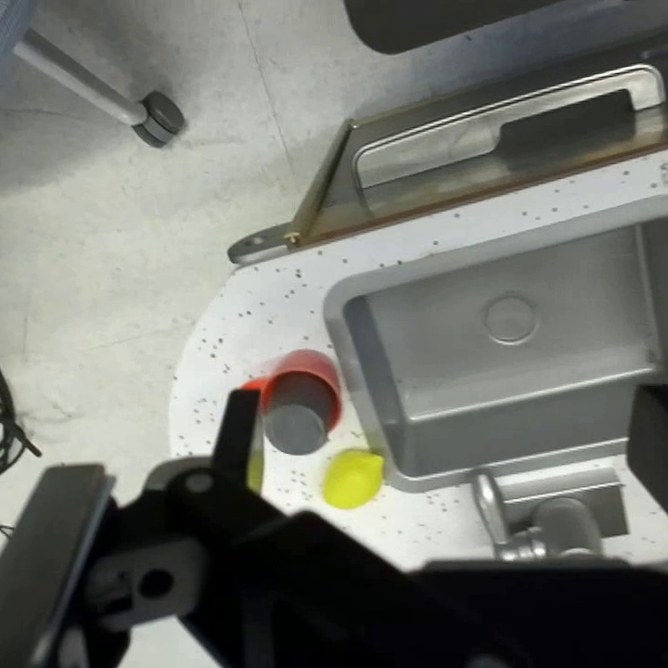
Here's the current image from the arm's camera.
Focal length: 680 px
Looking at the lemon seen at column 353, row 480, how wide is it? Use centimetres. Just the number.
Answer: 4.6
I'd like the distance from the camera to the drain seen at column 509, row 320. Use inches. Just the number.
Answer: 20.9
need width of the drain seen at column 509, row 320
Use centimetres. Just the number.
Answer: 4.1
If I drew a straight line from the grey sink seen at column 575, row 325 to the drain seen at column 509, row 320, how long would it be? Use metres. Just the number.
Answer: 0.049
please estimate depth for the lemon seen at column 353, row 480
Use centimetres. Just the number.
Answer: 50.2
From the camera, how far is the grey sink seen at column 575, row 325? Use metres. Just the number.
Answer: 0.523
